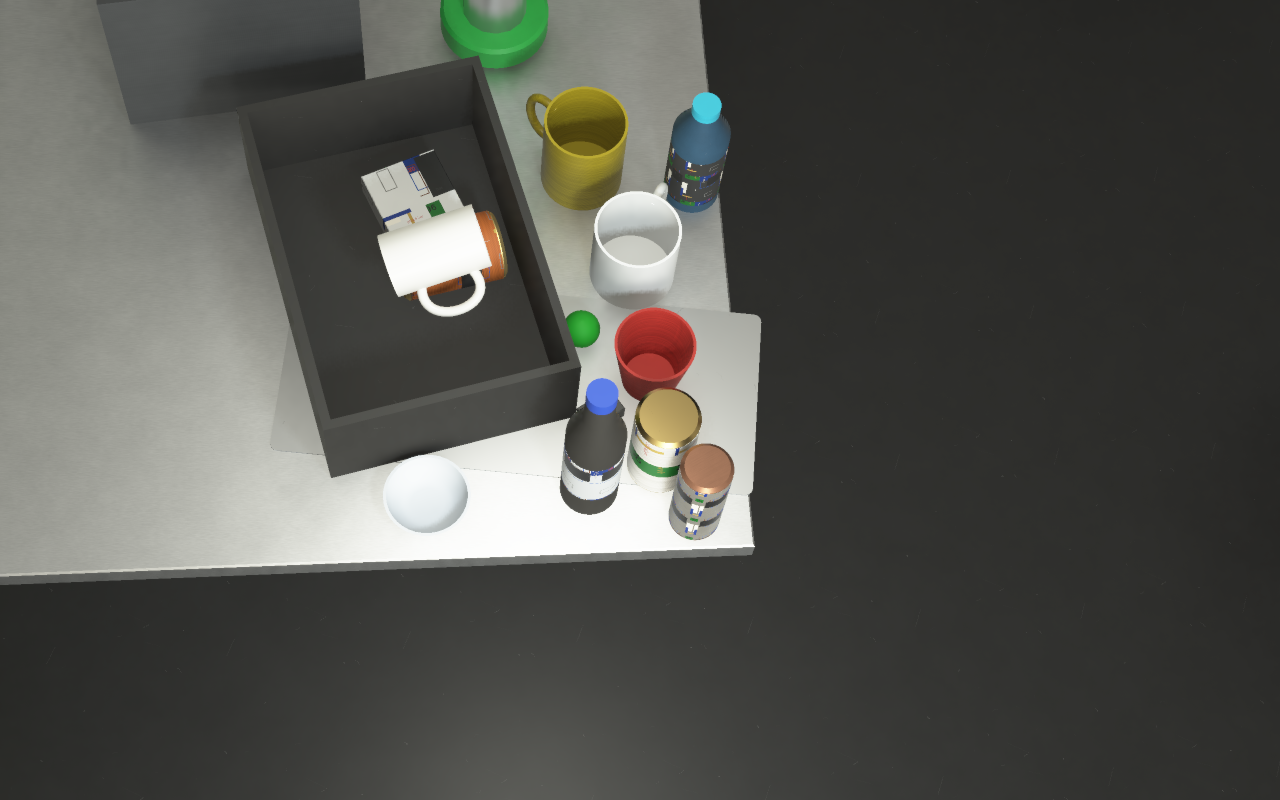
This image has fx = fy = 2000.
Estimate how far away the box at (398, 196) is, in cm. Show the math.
Physical size: about 9.0 cm
Opposite edges: (371, 207), (448, 177)
Size in the image = sqrt((448 - 371)^2 + (207 - 177)^2) = 83 px
Depth = focal length * physical size / size in the image = 2000 * 9.0 / 83 = 216.9 cm
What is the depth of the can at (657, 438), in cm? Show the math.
Physical size: about 6.2 cm
Opposite edges: (631, 433), (693, 445)
Size in the image = sqrt((693 - 631)^2 + (445 - 433)^2) = 63 px
Depth = focal length * physical size / size in the image = 2000 * 6.2 / 63 = 196.8 cm
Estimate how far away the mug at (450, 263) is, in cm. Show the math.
Physical size: about 10.0 cm
Opposite edges: (392, 283), (487, 251)
Size in the image = sqrt((487 - 392)^2 + (283 - 251)^2) = 100 px
Depth = focal length * physical size / size in the image = 2000 * 10.0 / 100 = 200.0 cm
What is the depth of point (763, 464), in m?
2.77
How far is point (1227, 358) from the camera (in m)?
2.90
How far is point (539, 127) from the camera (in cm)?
219.1
